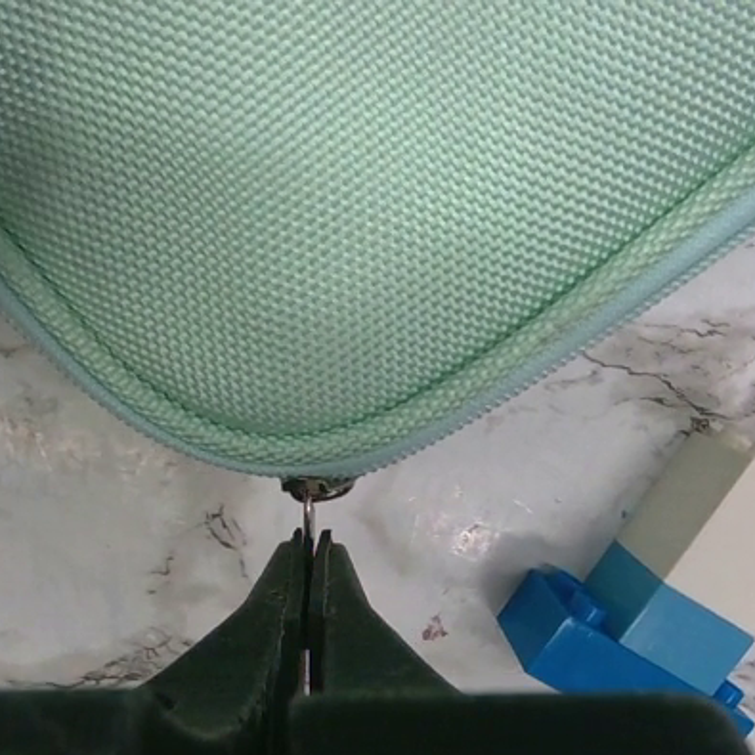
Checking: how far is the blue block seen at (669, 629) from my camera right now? The blue block seen at (669, 629) sits about 19.1 cm away.
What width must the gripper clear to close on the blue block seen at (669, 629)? Looks like 1.9 cm.
